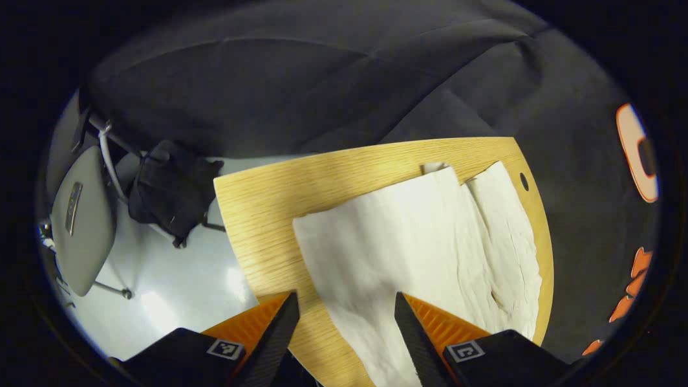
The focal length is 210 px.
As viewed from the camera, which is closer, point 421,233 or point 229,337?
point 229,337

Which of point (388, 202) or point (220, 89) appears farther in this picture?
point (220, 89)

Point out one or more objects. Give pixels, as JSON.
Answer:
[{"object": "grey chair", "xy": [83, 221]}]

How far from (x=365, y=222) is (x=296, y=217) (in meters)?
0.062

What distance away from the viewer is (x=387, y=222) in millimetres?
190

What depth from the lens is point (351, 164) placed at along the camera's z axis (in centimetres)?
20.2

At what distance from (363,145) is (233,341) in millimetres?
892

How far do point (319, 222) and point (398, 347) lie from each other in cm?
16.1

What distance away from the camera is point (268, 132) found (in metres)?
0.680

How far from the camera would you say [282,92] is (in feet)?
1.613

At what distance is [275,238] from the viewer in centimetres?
15.2

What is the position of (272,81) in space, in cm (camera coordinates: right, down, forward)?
(-18.3, -33.3, 43.9)

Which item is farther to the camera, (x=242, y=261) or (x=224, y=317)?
(x=224, y=317)

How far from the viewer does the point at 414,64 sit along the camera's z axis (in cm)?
43.1

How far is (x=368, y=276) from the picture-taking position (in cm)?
16.4

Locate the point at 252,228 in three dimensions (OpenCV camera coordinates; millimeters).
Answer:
(-71, 30, 147)

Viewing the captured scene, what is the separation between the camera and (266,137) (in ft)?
2.333

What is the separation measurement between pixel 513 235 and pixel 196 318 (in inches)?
45.42
